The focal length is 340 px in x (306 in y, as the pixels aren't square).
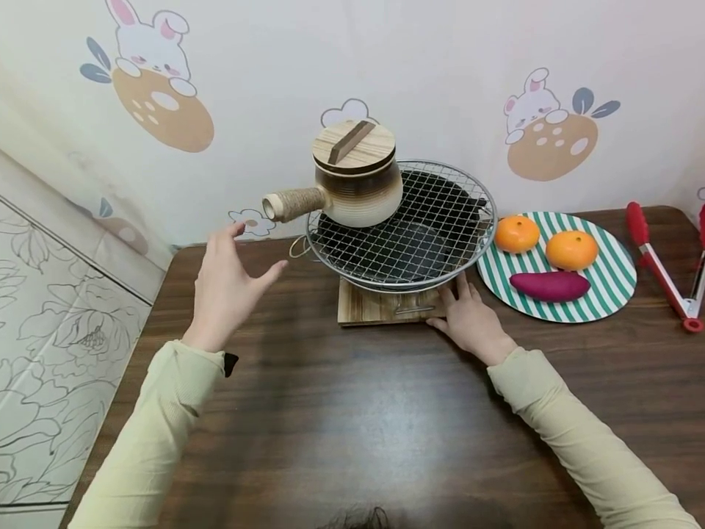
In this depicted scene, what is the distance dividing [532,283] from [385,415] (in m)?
0.305

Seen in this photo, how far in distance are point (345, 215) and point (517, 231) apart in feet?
1.029

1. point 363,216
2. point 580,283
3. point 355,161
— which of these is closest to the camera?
point 355,161

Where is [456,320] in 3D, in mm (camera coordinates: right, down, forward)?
(146, 88, 471)

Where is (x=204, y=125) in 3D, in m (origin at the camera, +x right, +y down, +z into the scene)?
(-0.202, -0.211, 0.487)

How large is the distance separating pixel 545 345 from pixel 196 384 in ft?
1.509

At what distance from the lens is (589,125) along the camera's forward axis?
482mm

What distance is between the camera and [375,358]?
53.1cm

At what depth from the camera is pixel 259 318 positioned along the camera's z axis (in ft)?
1.969

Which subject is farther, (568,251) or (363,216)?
(568,251)

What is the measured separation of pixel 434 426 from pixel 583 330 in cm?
27.2

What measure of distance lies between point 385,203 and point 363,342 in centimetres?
25.3

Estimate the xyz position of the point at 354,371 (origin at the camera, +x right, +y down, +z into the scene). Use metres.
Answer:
(0.004, 0.180, 0.522)

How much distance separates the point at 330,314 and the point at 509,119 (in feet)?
1.441

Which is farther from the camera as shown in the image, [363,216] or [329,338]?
[329,338]

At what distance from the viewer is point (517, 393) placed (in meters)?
0.366

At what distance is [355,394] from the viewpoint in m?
0.500

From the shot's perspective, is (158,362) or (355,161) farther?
(355,161)

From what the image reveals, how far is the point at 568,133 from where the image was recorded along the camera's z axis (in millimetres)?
494

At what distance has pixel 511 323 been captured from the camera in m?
0.511

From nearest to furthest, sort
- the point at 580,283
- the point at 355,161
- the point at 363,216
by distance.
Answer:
1. the point at 355,161
2. the point at 363,216
3. the point at 580,283

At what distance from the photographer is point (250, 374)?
54.3cm

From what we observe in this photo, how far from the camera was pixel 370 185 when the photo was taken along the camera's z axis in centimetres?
42.0
